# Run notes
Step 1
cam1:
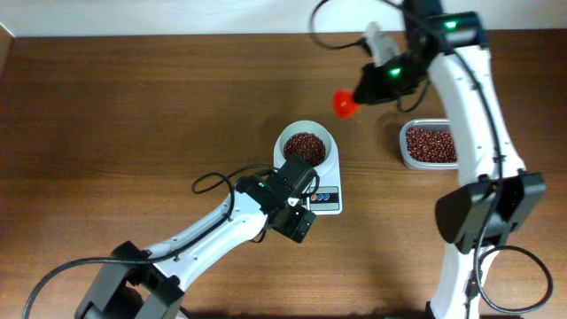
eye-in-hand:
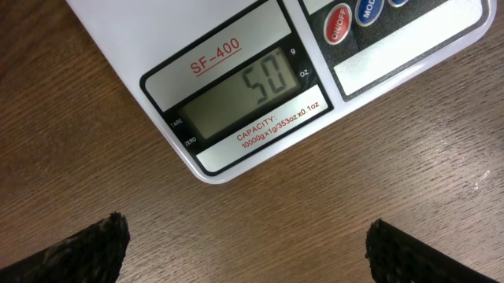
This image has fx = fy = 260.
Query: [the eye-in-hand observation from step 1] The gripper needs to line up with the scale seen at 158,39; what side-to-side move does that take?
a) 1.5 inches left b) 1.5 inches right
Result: a
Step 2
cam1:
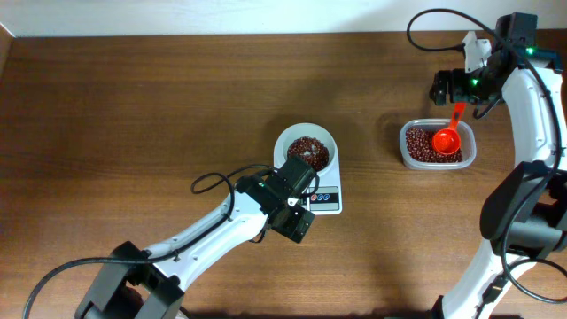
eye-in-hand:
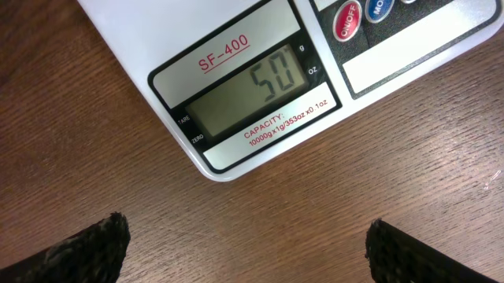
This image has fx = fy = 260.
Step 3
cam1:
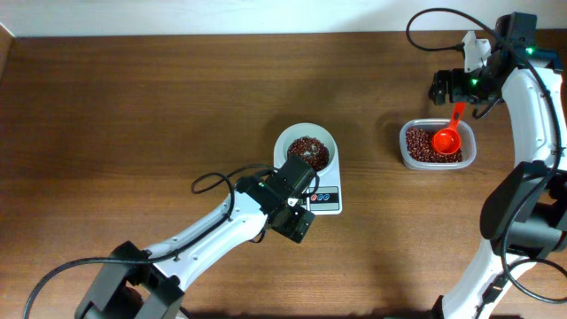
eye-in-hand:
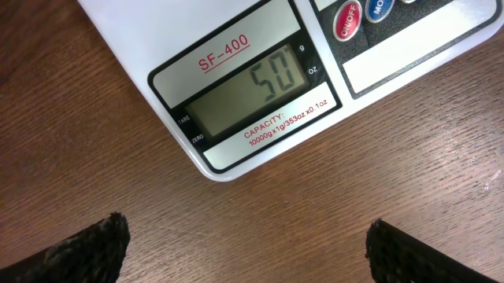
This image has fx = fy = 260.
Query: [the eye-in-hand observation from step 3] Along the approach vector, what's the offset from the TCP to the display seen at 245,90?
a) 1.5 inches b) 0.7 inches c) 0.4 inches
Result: a
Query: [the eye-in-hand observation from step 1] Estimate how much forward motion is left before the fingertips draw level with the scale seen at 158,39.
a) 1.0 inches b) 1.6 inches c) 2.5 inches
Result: b
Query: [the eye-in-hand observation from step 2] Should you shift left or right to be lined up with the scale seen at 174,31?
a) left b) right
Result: a
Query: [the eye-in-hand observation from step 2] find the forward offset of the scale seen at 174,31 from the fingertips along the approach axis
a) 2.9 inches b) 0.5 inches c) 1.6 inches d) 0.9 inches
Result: c
